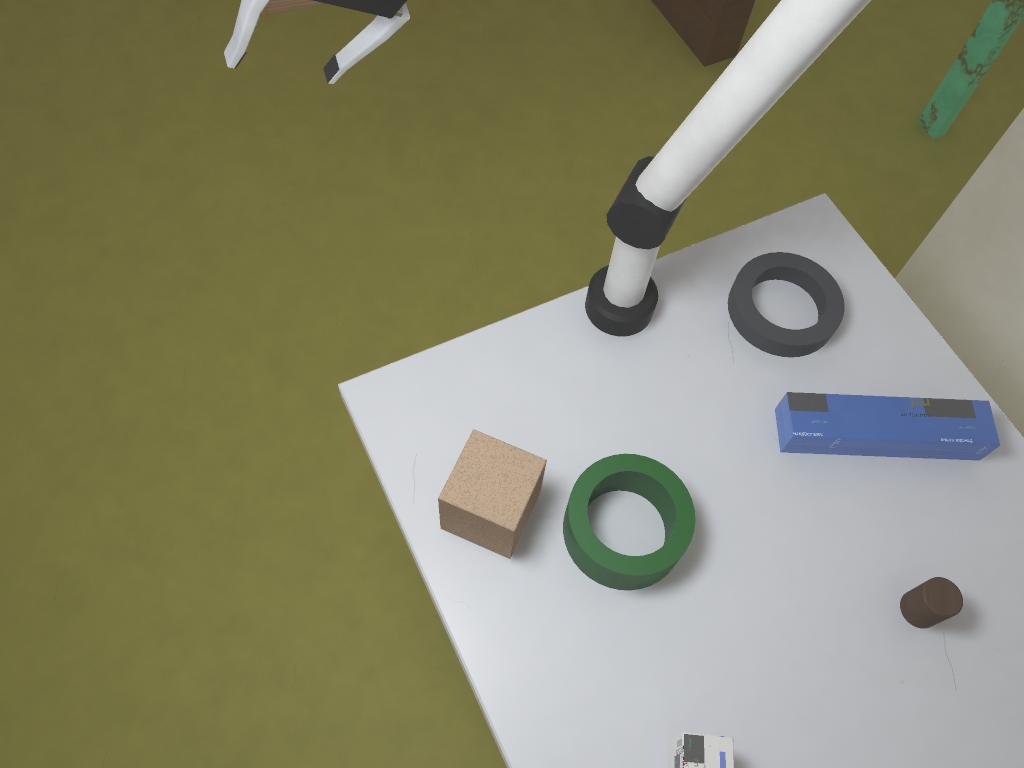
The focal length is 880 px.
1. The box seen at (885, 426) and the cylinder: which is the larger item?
the box
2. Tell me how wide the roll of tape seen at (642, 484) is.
0.106 metres
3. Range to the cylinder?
0.725 metres
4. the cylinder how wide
0.033 metres
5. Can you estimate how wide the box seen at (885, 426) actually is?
0.056 metres
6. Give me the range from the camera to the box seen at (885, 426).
0.808 metres
